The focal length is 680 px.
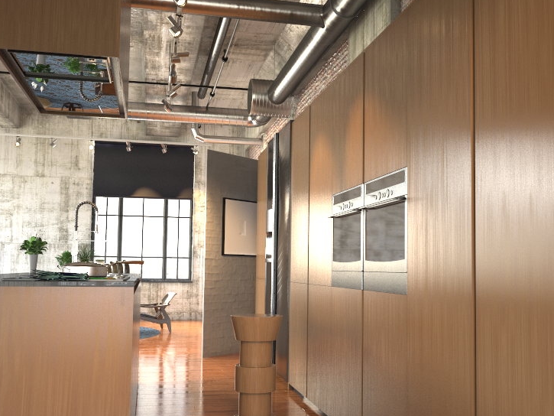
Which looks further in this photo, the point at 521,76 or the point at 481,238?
the point at 481,238

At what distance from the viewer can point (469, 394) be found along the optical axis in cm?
326

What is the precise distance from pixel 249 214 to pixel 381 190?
648cm

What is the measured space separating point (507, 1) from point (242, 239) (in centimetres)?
811

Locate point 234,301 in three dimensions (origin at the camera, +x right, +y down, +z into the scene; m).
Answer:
(-0.66, 1.47, 10.68)

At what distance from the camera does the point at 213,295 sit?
10309 millimetres

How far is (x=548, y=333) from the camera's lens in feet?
8.63

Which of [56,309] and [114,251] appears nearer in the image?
[56,309]

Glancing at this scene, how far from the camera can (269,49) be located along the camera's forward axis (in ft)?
40.3

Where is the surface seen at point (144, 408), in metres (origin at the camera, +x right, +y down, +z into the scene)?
(-1.25, 1.90, 6.45)

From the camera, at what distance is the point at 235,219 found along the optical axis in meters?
10.7

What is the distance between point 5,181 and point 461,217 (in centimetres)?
1535

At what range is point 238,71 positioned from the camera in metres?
13.7

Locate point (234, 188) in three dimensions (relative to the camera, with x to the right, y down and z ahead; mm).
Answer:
(-663, -308, 10803)

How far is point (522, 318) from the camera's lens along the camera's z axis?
2.82 metres

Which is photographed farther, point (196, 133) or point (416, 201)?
point (196, 133)

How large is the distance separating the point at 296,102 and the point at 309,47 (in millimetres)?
2889

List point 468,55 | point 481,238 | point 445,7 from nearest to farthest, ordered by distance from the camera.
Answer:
point 481,238, point 468,55, point 445,7

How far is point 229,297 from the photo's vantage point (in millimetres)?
10595

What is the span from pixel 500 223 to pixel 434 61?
121 cm

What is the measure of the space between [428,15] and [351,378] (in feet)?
9.02

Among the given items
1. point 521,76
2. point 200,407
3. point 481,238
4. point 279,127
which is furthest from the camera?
point 279,127

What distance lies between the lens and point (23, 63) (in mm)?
4061
